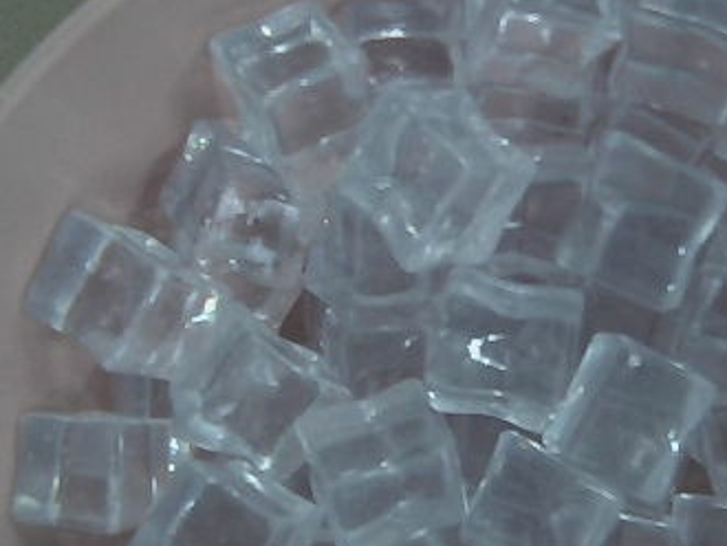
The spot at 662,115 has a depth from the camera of 172 millimetres.
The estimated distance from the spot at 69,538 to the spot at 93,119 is 77 millimetres.
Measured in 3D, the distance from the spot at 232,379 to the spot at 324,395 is 17 millimetres.
